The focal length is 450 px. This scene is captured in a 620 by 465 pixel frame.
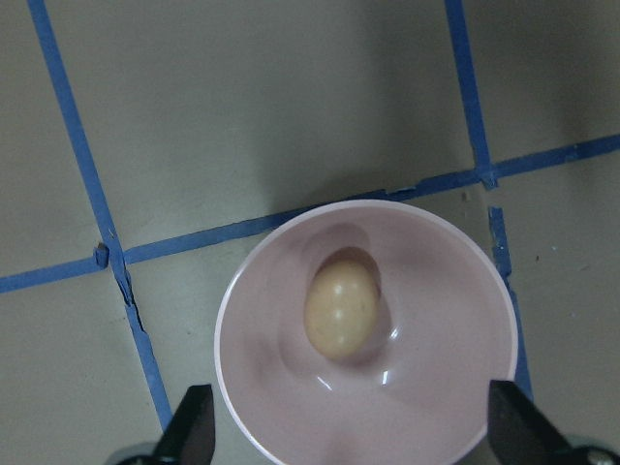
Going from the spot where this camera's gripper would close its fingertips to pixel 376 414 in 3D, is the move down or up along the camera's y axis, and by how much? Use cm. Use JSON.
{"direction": "down", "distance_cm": 4.9}

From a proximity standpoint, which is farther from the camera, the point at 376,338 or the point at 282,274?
the point at 376,338

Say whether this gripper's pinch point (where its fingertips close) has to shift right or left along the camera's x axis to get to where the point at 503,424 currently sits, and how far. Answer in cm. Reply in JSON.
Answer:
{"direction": "right", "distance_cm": 4.5}

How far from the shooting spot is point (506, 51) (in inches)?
10.34

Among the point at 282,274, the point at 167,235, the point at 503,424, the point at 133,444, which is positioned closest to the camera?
the point at 503,424

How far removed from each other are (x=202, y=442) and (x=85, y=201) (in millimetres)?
198

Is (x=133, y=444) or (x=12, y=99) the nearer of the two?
(x=12, y=99)

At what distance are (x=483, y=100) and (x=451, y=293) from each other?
0.382ft

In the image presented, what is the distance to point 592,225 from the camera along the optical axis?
0.279m

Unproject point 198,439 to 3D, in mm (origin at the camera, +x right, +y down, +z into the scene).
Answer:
(-33, 58, 128)

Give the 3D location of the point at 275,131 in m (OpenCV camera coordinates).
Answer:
(-0.022, -0.062, 0.271)

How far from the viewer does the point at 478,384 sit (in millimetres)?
236

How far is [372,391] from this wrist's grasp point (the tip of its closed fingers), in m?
0.126

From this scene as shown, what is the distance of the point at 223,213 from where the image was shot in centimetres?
27.9

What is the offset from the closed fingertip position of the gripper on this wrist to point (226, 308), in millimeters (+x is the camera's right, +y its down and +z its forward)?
(-54, -22, 56)

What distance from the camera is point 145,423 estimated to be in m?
0.303

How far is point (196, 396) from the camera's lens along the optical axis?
0.136m

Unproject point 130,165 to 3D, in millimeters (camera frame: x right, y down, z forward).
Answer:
(-111, -42, 274)

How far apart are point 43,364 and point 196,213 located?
0.478 feet

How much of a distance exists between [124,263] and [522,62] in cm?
27.1

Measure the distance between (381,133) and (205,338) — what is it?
0.171 meters

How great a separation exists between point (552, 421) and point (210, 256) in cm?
25.3

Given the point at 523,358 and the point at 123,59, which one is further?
the point at 523,358

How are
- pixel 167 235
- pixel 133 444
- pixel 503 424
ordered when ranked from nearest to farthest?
1. pixel 503 424
2. pixel 167 235
3. pixel 133 444

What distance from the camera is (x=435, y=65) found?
0.866 feet

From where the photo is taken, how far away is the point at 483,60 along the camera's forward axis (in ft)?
0.865

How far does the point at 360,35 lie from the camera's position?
261 millimetres
